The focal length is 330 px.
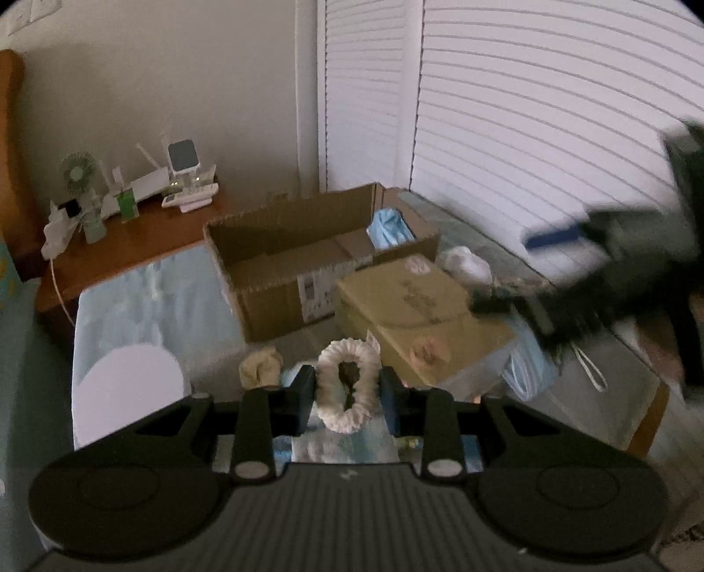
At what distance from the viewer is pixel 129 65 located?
537mm

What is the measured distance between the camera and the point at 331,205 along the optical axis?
0.403m

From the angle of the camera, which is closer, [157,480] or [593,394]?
[157,480]

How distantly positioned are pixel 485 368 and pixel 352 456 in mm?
119

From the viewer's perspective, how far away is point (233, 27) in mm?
619

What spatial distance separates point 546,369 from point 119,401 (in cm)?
34.1

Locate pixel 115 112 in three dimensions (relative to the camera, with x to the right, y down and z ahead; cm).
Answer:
(-61.0, -47.9, 59.4)

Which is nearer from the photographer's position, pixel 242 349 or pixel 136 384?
pixel 136 384

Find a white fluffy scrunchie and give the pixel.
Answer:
[348, 392]

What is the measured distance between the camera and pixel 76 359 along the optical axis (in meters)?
0.271

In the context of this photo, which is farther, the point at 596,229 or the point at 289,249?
the point at 289,249

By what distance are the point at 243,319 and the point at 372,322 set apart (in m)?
0.110

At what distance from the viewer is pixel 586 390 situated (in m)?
0.254

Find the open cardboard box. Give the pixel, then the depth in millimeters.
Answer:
(282, 259), 393 millimeters

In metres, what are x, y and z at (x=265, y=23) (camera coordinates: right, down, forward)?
(-0.230, -0.755, 0.653)

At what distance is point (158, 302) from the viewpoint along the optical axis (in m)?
0.342

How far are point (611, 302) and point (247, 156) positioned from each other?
98.0cm

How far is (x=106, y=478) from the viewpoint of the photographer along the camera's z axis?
46mm

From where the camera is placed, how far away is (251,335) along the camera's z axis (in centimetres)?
29.0
